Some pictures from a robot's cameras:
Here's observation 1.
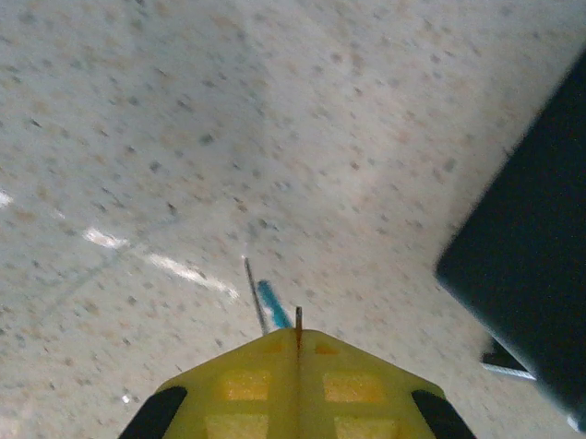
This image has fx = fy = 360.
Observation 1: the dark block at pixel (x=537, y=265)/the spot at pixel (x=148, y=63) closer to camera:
The spot at pixel (x=148, y=63)
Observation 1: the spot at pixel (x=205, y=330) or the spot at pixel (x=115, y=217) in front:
The spot at pixel (x=115, y=217)
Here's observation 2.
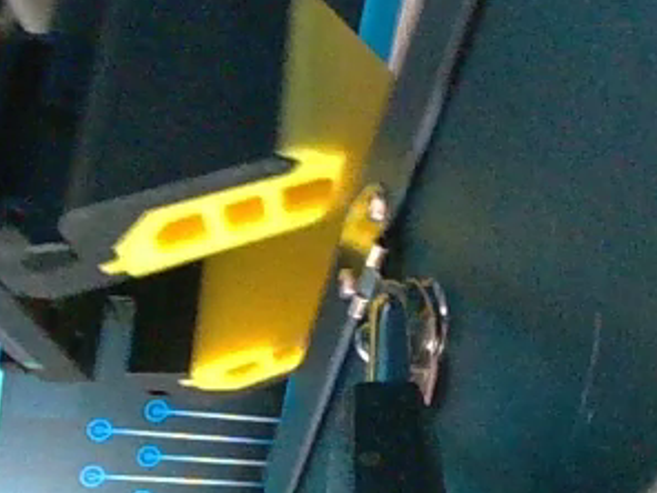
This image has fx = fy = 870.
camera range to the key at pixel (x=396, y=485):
8.5 centimeters
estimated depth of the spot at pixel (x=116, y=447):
65.6 centimeters
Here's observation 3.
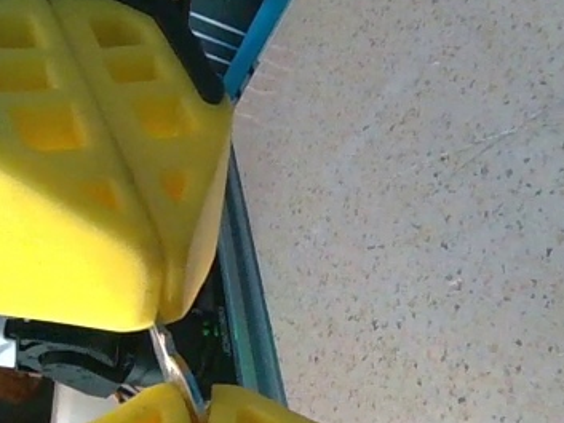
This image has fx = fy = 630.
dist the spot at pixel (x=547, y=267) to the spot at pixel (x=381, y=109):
15.7 centimeters
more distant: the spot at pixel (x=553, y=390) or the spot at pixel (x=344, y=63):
The spot at pixel (x=344, y=63)
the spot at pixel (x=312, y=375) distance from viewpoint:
36.5 centimeters
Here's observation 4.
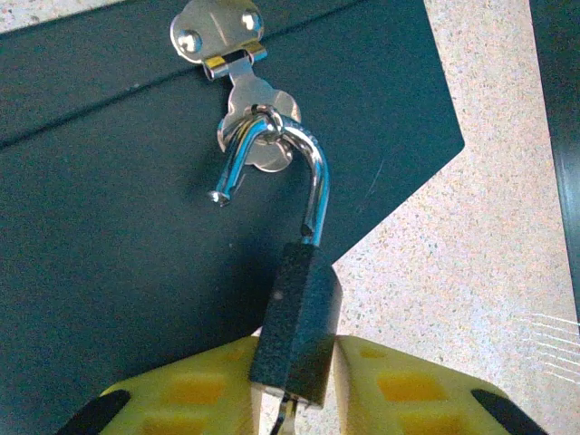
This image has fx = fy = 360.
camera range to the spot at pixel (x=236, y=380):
6.8 centimeters
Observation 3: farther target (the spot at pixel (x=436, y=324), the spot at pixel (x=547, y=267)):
The spot at pixel (x=436, y=324)
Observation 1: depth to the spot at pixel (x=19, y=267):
11.9 centimeters
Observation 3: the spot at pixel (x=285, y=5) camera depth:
57.9 centimeters
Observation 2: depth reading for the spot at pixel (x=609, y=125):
10.1 centimeters
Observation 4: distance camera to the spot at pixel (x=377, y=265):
28.5 centimeters
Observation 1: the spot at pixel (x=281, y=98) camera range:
11.6 centimeters
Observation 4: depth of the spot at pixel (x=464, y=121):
34.1 centimeters
